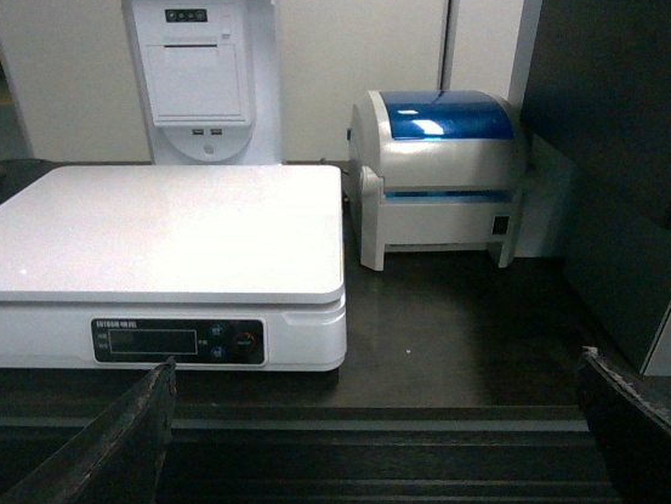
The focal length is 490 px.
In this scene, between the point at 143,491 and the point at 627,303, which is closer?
the point at 143,491

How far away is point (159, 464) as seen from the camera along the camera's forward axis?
9.1 centimetres

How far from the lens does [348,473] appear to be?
411 millimetres

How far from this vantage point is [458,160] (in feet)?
1.638

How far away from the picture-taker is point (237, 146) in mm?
661

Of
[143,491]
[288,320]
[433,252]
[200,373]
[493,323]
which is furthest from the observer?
[433,252]

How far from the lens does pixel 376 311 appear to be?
1.610 ft

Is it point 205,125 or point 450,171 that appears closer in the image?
point 450,171

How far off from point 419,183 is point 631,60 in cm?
21.9

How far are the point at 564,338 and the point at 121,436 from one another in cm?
45.7

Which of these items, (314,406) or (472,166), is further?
(472,166)

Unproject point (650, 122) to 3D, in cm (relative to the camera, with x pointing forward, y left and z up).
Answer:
(30.0, -18.9, 7.8)

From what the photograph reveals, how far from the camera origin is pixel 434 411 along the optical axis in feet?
1.247

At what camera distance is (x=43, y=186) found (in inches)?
21.47

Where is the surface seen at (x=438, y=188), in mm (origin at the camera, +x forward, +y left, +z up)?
(511, -106, 65)

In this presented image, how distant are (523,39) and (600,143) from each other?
20.9 cm

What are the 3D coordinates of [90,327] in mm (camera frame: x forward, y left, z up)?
(364, 186, -57)

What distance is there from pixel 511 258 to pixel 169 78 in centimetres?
45.7

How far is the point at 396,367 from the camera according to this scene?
0.417 metres

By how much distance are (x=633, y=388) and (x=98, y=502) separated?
89mm

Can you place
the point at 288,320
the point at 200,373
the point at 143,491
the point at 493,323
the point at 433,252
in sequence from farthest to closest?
the point at 433,252
the point at 493,323
the point at 200,373
the point at 288,320
the point at 143,491

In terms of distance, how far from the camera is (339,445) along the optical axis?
0.396 meters

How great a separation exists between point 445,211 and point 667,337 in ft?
0.738
